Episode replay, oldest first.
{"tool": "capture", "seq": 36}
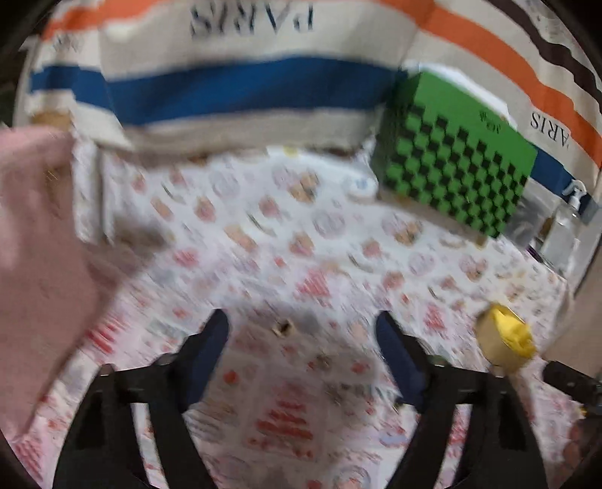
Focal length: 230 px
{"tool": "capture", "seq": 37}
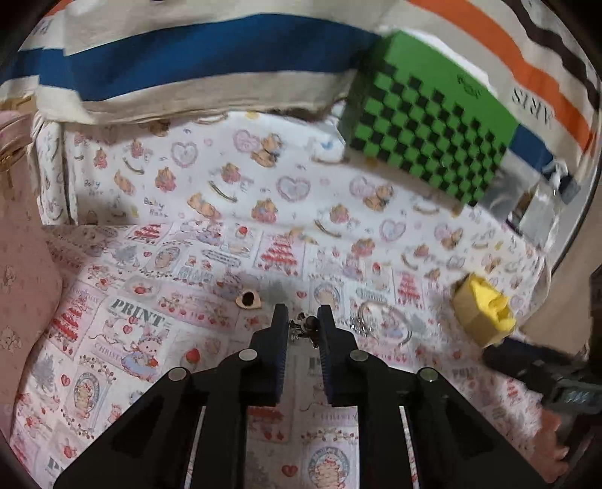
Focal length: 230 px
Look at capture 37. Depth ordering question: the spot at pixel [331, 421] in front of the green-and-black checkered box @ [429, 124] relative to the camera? yes
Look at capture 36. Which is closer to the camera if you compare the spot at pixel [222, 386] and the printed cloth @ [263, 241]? The spot at pixel [222, 386], I think.
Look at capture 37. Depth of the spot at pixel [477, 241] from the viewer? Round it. It's 27 cm away.
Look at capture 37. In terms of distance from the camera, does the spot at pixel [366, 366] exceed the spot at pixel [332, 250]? no
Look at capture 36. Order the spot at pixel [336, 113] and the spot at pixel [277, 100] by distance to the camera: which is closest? That would be the spot at pixel [277, 100].
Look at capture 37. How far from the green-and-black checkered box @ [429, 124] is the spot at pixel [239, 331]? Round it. About 25 cm, straight-line.
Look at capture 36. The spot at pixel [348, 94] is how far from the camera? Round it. Its depth is about 20 cm.
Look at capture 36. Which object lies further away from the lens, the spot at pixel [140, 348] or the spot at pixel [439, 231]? It would be the spot at pixel [439, 231].
